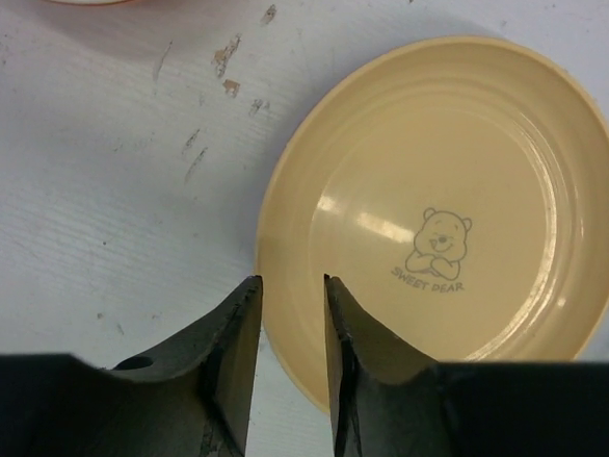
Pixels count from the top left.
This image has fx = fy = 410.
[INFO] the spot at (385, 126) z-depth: 19.8 cm.
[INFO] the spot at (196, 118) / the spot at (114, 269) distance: 8.5 cm.
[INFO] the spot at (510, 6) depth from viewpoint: 20.9 cm.
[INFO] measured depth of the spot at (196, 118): 19.5 cm.
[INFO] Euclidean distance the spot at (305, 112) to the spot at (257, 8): 5.1 cm.
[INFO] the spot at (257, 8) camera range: 19.0 cm.
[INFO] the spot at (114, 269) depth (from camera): 20.2 cm.
